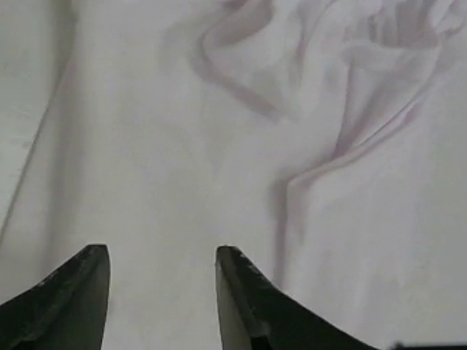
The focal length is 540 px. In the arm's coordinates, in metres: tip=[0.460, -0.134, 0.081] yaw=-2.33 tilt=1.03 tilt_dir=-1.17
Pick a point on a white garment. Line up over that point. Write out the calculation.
White garment: pixel (236, 111)
Going straight down, the gripper lands at: (73, 246)
Offset right in the image ~ 0.074 m
Offset up in the image ~ 0.057 m
Image right, in the arm's axes = (cos(yaw), sin(yaw)) = (cos(-2.33), sin(-2.33)) = (-0.688, -0.725)
Image up, in the arm's axes = (-sin(yaw), cos(yaw)) = (0.725, -0.688)
Move = offset right * image right + offset up * image up = 0.074 * (-0.688, -0.725) + 0.057 * (0.725, -0.688) = (-0.010, -0.093) m
Target = tip + move = (0.460, -0.134) + (-0.010, -0.093) = (0.450, -0.227) m
Distance to move = sqrt((-0.010)**2 + (-0.093)**2) = 0.094 m
Lined up already (within 0.02 m)? 0.094 >= 0.02, so no
